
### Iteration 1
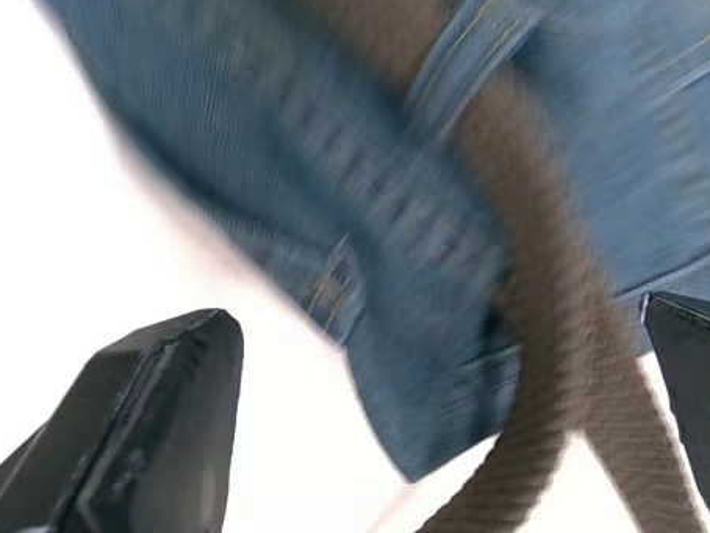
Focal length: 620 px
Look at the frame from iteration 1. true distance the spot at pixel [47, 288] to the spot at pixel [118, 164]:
4.0 cm

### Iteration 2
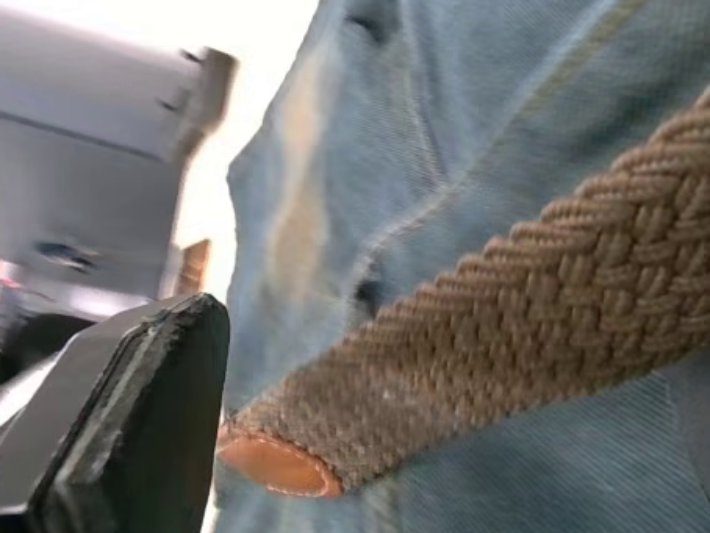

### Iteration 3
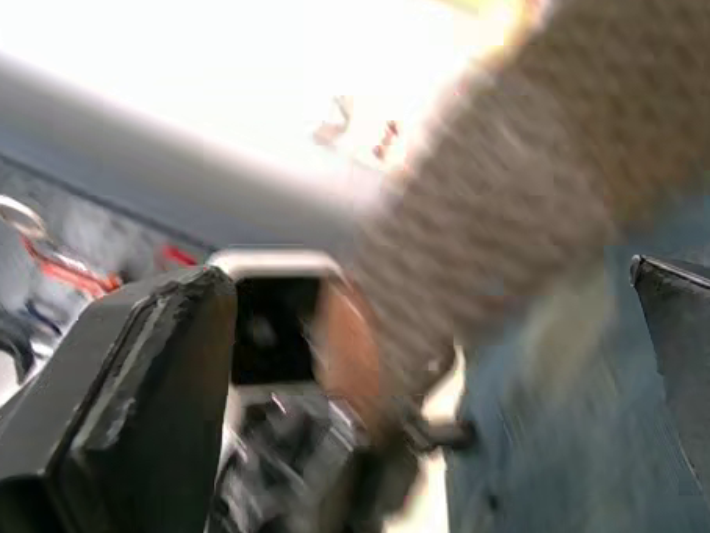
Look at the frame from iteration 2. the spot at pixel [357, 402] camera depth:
12.4 cm
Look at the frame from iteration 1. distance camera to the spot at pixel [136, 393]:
6.9 cm

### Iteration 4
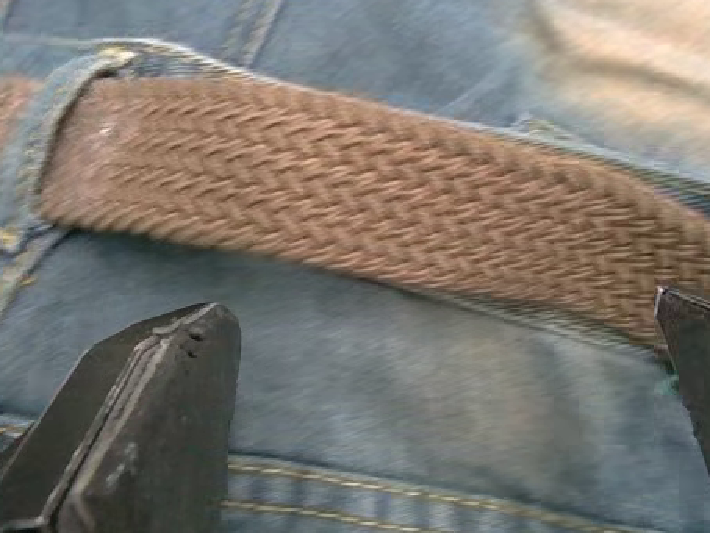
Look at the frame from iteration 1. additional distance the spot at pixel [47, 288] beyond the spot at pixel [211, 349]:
9.3 cm
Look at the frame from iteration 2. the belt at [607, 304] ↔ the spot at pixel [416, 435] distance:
5.6 cm
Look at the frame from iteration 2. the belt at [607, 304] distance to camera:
7.6 cm
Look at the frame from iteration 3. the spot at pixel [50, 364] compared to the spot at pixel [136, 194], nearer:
The spot at pixel [50, 364]
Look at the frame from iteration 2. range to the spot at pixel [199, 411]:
8.5 cm
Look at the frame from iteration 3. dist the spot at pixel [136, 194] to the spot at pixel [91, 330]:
89.3 cm
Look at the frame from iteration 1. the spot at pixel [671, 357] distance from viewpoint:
9.0 cm
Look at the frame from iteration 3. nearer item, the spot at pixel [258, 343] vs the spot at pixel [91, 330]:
The spot at pixel [91, 330]
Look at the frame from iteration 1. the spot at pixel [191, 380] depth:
7.6 cm
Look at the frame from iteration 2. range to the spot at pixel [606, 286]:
7.5 cm
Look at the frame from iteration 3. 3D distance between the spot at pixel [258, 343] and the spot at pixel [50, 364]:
10.8 cm
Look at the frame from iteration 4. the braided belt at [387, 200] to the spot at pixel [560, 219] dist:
3.0 cm
